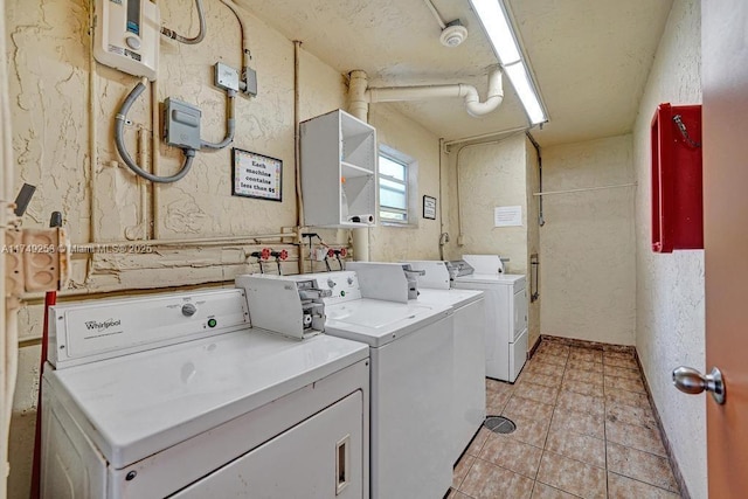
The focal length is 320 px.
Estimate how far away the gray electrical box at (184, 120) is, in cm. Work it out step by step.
Opposite edges: (181, 100), (181, 148)
Actual size: about 21.4 cm
Apparent size = 148 - 100 = 48 px
Depth = focal length * actual size / apparent size = 320 * 21.4 / 48 = 142.7 cm
